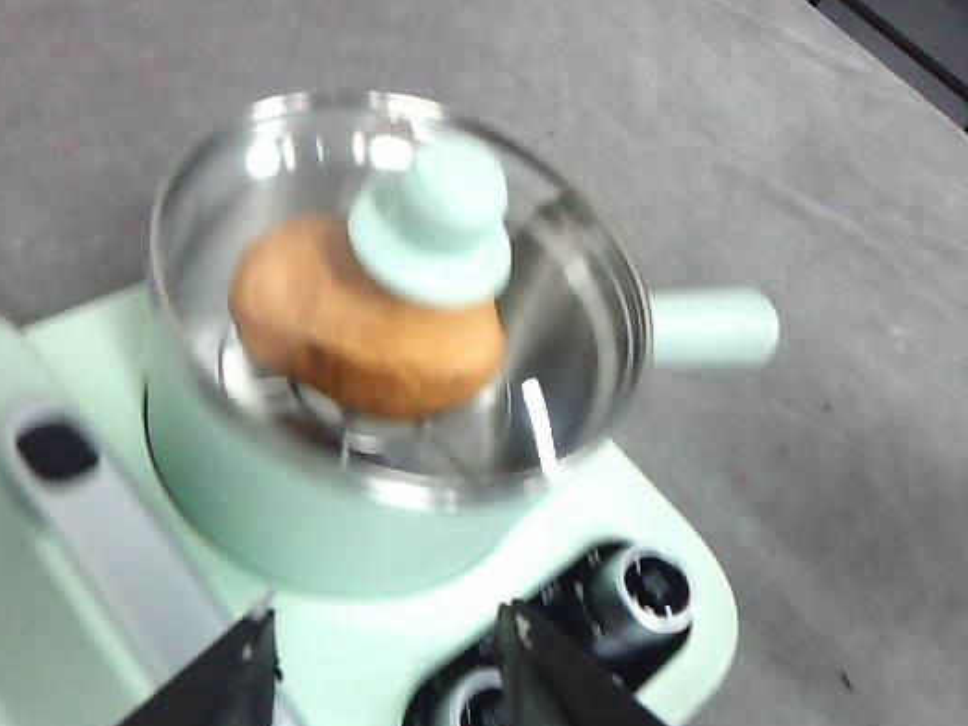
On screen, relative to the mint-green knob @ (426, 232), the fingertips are lower.
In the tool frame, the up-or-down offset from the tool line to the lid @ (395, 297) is 2 cm up.
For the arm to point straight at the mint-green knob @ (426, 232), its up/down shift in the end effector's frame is 4 cm up.
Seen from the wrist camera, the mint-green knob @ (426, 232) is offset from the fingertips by 1 cm right.
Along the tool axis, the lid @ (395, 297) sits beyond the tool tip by 15 cm.
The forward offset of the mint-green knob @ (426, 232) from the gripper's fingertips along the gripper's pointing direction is 13 cm.
